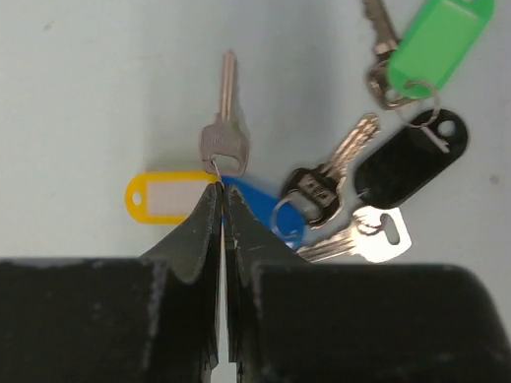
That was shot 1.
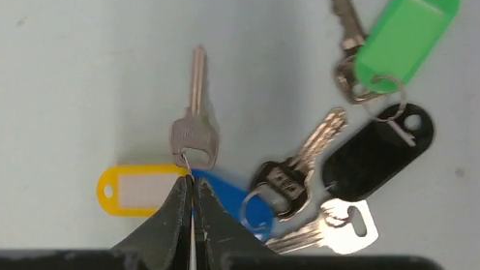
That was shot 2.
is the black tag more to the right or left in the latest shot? right
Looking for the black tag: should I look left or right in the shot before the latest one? right
